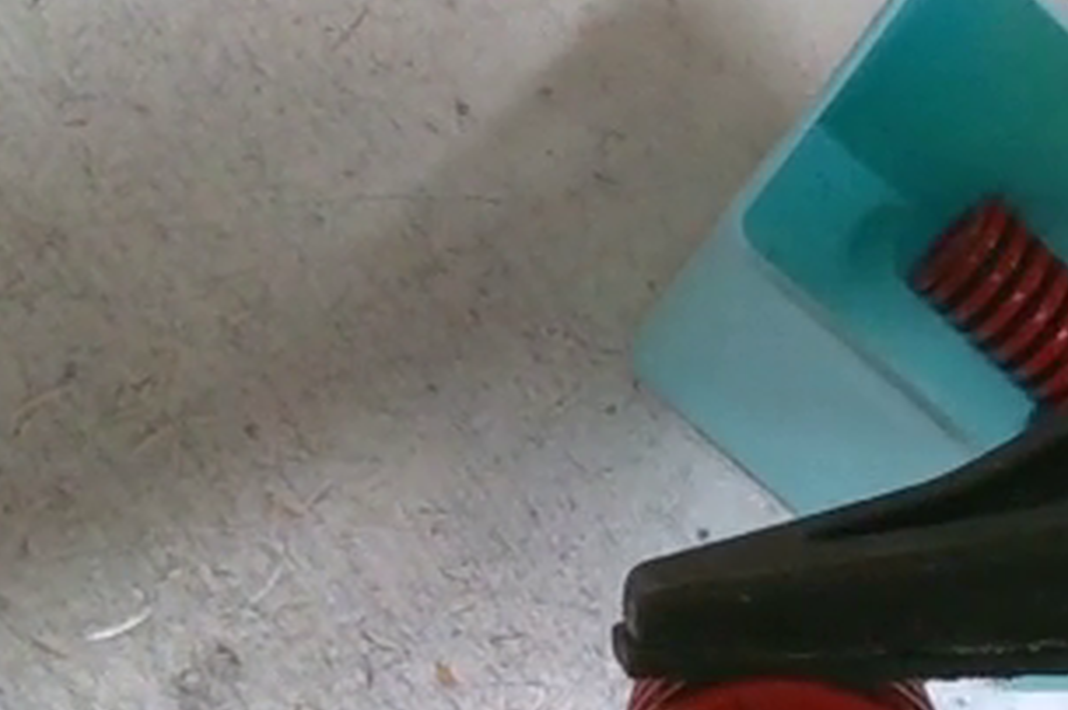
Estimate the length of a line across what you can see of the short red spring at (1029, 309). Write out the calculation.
Real size ≈ 2.7 cm
Edges: (989, 353), (1065, 271)
Apparent size = sqrt((1065 - 989)^2 + (353 - 271)^2) = 112 px
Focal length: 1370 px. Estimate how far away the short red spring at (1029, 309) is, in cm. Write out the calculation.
Distance = focal length * real size / apparent size = 1370 * 2.7 / 112 = 33.0 cm
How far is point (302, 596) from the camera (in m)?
0.270
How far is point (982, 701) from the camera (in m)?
0.327
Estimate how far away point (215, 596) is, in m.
0.264
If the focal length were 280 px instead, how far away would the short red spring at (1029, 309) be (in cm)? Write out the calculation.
Distance = focal length * real size / apparent size = 280 * 2.7 / 112 = 6.8 cm
